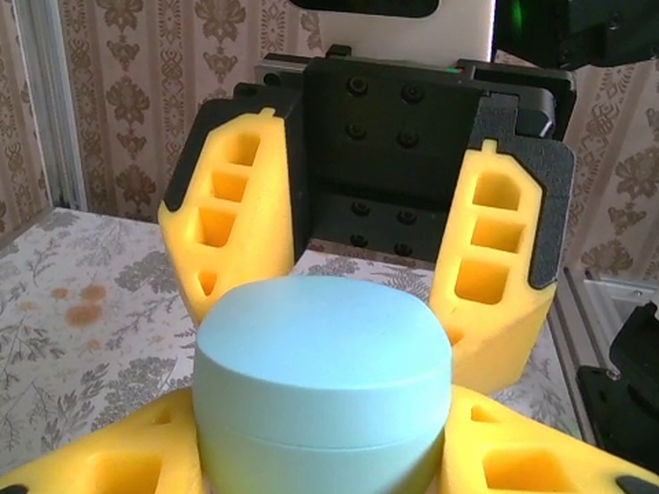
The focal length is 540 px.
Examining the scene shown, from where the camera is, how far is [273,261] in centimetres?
15.1

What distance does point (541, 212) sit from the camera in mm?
123

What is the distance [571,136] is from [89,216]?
0.675 metres

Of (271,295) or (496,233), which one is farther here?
(496,233)

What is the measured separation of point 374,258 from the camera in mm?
782

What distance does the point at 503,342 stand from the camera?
0.379ft

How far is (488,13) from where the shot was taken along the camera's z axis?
14.1cm

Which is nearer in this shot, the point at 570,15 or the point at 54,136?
the point at 570,15

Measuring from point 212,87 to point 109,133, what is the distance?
18.6 centimetres

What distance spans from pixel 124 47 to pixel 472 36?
686 mm

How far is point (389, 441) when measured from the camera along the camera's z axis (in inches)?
2.69

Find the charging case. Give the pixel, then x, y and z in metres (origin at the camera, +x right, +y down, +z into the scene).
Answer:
[319,405], at (-0.001, 0.019, 0.065)

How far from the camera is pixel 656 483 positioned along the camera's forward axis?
0.219 ft

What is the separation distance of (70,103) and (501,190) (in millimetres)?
792

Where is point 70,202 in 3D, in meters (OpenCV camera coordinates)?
(-0.416, -0.072, 0.839)

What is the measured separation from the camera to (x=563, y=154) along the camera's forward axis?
0.128m

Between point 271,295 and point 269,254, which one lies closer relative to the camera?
point 271,295

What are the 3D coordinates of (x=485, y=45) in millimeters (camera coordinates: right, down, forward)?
(44, -57, 151)
